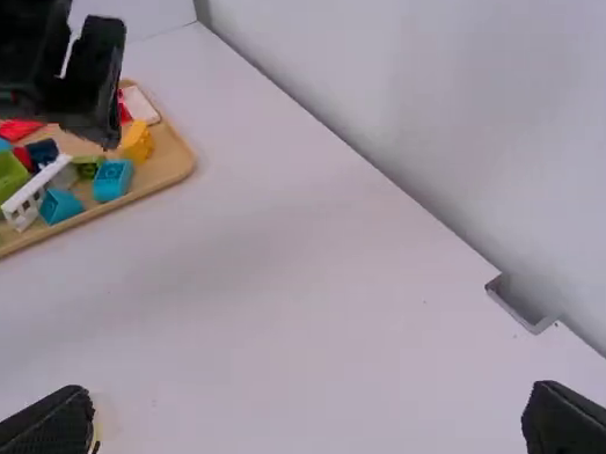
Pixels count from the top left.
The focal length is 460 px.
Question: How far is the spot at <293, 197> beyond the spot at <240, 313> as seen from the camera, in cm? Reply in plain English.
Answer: by 10.4 cm

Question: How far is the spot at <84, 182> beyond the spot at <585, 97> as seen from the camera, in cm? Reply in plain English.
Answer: by 22.7 cm

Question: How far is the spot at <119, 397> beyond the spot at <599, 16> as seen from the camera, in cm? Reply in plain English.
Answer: by 7.7 cm

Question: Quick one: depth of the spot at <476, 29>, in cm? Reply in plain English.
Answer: Depth: 39.1 cm.

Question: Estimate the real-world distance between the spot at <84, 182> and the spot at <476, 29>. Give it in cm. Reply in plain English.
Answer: It comes to 46.6 cm.

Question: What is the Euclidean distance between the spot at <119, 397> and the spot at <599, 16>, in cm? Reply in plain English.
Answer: Just about 46.2 cm.

